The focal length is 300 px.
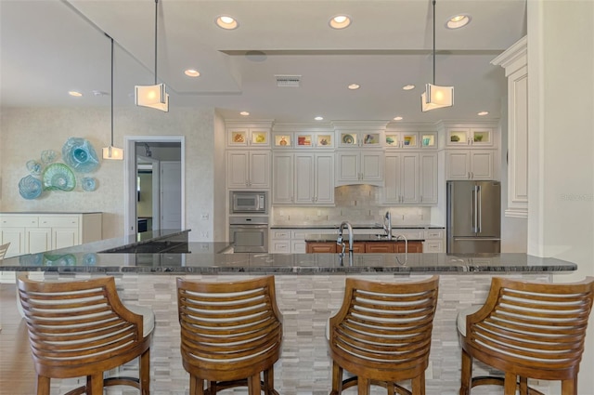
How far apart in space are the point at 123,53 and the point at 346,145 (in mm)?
3770

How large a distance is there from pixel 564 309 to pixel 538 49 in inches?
62.6

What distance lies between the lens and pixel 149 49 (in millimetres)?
2428

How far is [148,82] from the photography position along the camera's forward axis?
3627 millimetres

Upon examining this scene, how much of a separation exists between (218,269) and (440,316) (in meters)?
1.37

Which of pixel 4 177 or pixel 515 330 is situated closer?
pixel 515 330

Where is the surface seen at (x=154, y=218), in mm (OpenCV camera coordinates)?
(-3439, 515, 7168)

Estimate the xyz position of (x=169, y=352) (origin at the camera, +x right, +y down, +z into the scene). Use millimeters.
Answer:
(-786, 955, 1829)

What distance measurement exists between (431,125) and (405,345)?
5.25 meters

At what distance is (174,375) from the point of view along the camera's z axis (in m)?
1.83

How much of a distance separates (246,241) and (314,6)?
13.7 ft

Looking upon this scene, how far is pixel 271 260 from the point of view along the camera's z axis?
69.7 inches

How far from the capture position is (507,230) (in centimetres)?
371

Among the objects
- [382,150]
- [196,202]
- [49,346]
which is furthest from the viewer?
[382,150]

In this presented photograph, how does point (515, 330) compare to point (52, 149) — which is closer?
point (515, 330)

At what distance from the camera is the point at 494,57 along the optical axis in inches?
116

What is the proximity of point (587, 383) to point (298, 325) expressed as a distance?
1893mm

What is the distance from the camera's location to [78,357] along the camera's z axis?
137cm

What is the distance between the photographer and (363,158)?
18.3 feet

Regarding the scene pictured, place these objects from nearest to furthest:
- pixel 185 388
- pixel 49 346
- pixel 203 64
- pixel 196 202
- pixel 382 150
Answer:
1. pixel 49 346
2. pixel 185 388
3. pixel 203 64
4. pixel 196 202
5. pixel 382 150

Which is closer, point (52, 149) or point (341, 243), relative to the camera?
point (341, 243)

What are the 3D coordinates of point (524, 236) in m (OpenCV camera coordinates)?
(2.66, 0.45, 3.46)

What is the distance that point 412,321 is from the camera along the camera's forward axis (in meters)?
1.34
